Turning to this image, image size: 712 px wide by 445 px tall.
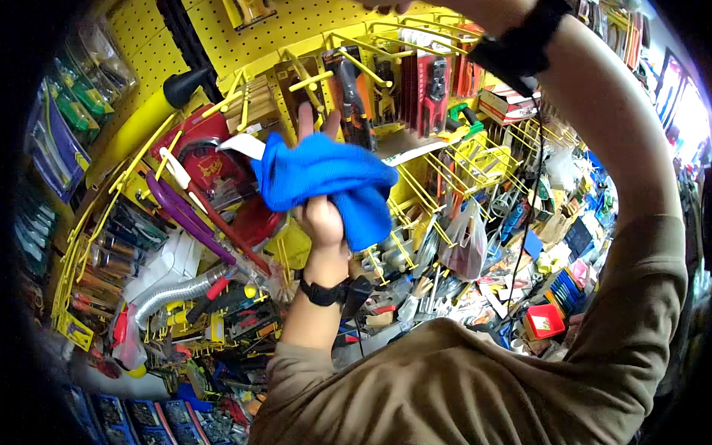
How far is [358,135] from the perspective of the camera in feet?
1.70

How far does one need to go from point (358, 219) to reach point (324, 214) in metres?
0.04

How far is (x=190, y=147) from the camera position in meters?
0.34

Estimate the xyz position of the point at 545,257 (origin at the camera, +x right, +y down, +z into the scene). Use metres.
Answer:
(1.547, 0.294, 1.409)

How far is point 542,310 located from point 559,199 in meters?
0.71

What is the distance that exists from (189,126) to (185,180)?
0.387ft

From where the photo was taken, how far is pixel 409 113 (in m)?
0.49

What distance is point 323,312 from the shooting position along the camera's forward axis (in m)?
0.33

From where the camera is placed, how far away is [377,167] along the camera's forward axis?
25.3 centimetres

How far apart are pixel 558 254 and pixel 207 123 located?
7.913ft

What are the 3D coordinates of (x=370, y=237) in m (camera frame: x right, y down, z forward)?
(0.018, 0.018, 0.273)

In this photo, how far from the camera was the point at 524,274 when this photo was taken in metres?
1.51

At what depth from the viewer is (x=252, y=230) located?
52.3 cm

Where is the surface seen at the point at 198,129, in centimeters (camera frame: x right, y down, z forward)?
(-28.9, -16.7, 32.3)

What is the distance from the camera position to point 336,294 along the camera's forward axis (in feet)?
1.06

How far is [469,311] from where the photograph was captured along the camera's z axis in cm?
134.4

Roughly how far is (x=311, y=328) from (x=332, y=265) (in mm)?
115
